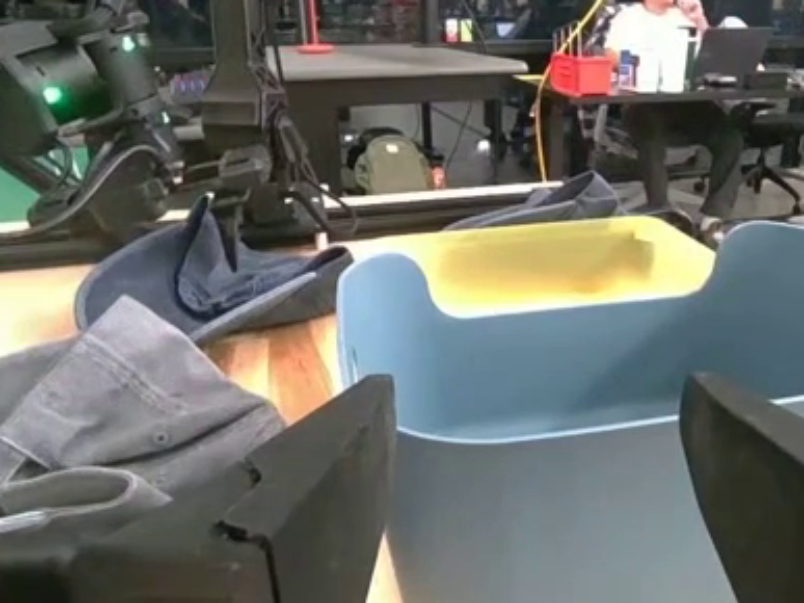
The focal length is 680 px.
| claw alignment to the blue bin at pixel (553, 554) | Right 12 mm, down 112 mm. |
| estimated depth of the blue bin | 230 mm. |
